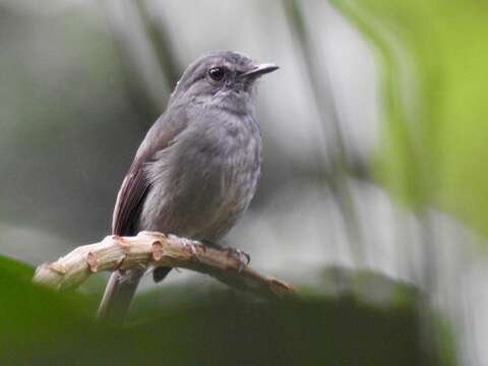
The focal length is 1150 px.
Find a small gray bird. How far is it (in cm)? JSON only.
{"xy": [192, 164], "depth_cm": 43.7}
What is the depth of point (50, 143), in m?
0.472
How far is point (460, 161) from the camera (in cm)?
22.3
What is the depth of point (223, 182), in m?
0.428
